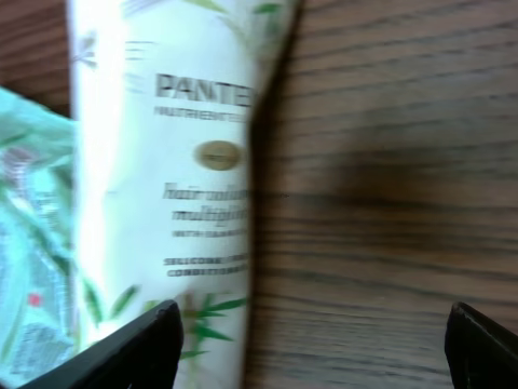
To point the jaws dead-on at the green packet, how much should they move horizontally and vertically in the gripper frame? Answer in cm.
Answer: 10.8 centimetres left, 3.7 centimetres up
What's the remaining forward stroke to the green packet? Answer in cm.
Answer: 5.3 centimetres
